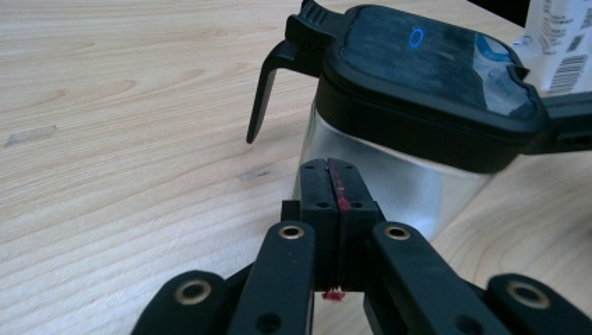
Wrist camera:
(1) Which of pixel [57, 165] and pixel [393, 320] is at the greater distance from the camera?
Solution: Pixel [57, 165].
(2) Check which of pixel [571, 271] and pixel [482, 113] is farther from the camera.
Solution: The farther one is pixel [571, 271].
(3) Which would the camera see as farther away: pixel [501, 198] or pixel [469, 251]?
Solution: It's pixel [501, 198].
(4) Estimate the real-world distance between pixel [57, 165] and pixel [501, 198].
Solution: They're about 25.7 cm apart.
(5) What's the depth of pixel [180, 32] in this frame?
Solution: That's 27.2 cm.
